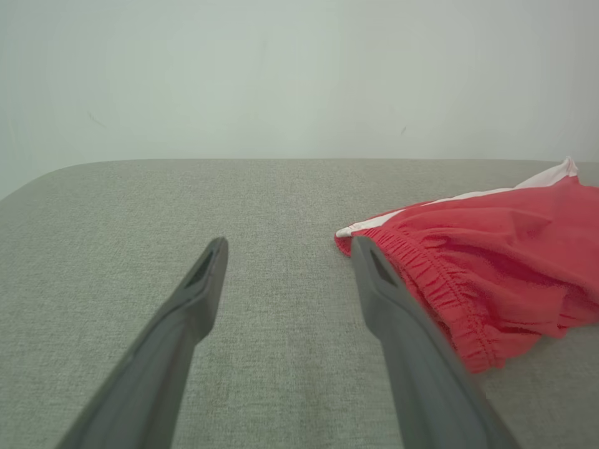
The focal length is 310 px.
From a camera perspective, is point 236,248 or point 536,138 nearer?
point 236,248

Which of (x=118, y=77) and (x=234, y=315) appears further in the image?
(x=118, y=77)

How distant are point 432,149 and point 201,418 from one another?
63.0cm

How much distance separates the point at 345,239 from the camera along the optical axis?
24.2 centimetres

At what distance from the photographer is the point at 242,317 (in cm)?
19.8

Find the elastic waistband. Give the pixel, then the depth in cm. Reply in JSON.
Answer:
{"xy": [448, 300], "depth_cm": 16.2}

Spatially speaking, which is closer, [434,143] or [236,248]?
[236,248]

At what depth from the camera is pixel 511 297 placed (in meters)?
0.160

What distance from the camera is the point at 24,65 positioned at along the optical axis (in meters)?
0.494

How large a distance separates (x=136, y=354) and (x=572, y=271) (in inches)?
9.05

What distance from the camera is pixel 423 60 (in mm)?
542

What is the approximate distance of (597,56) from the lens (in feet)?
1.816

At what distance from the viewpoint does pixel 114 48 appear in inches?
19.48

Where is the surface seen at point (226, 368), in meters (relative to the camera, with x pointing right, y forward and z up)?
(-0.043, 0.171, -0.085)

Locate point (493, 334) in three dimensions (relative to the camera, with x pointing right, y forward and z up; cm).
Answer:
(10.1, 15.5, -5.7)

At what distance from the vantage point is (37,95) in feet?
1.705

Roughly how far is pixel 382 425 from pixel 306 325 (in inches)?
2.74

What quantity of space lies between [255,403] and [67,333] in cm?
13.4
